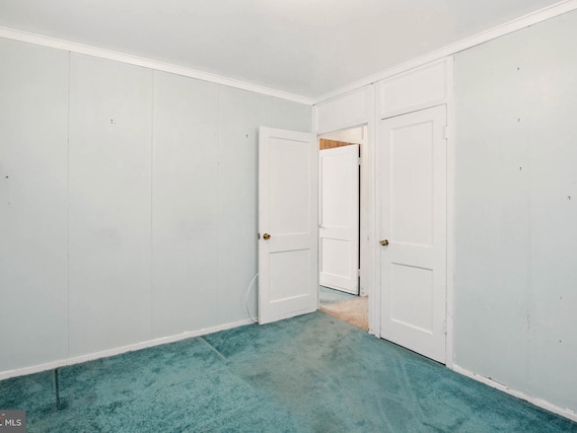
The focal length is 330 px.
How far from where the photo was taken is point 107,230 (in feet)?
9.08

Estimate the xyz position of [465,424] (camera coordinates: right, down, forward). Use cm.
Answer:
(104, 123, 198)

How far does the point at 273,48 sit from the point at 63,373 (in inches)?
119

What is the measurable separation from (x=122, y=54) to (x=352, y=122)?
225cm

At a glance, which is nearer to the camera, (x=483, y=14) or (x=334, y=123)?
(x=483, y=14)

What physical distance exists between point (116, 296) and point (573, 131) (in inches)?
139

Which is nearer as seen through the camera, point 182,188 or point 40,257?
point 40,257

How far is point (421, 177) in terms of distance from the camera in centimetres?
288

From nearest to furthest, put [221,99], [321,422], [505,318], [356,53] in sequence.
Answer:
[321,422] → [505,318] → [356,53] → [221,99]

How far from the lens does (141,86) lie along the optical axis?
2901mm

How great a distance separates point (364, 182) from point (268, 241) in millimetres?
1983

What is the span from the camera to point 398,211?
3065 mm

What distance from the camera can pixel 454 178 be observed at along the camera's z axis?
105 inches

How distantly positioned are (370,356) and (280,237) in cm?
149

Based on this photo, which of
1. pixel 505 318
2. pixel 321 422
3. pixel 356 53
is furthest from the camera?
pixel 356 53

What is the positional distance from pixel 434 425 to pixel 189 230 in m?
2.44

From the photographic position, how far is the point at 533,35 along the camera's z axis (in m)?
2.24

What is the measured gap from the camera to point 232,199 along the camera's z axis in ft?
11.3

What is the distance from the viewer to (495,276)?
7.96 feet

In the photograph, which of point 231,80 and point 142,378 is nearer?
point 142,378

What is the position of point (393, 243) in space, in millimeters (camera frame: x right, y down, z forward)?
(978, 254, 3110)

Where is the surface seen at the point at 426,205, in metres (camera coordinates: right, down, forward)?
(1.17, -0.10, 2.85)

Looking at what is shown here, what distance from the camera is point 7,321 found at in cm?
240
